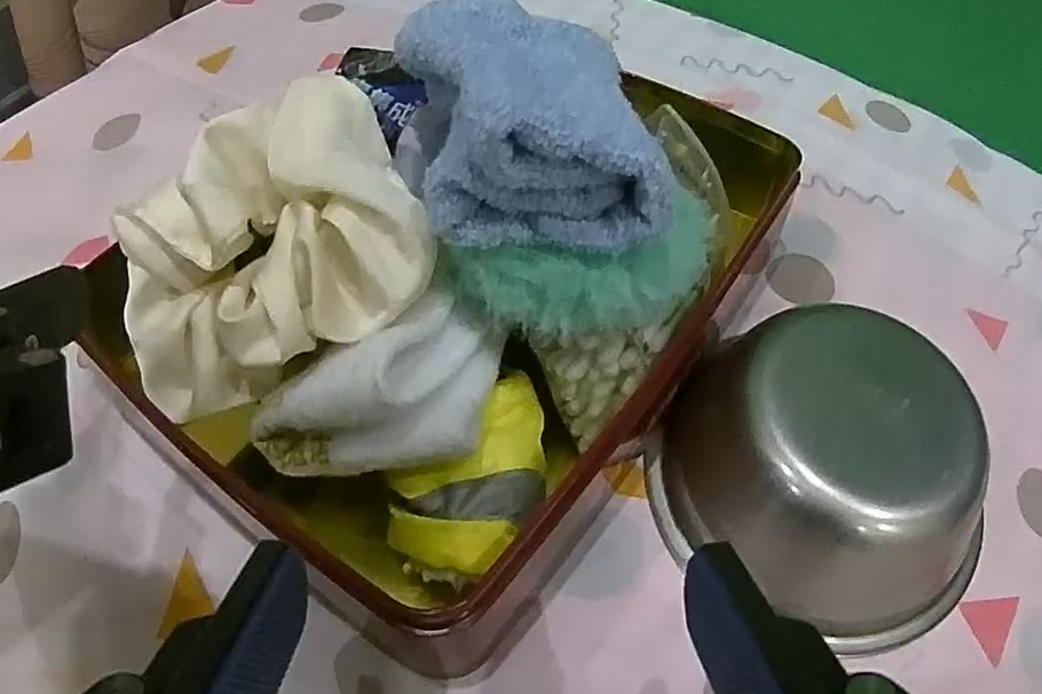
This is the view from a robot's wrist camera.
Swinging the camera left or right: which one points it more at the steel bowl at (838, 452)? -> Right
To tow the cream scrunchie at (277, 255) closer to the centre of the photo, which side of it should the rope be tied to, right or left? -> Right
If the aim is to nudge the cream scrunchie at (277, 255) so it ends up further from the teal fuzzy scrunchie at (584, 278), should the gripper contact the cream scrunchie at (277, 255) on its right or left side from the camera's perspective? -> Right
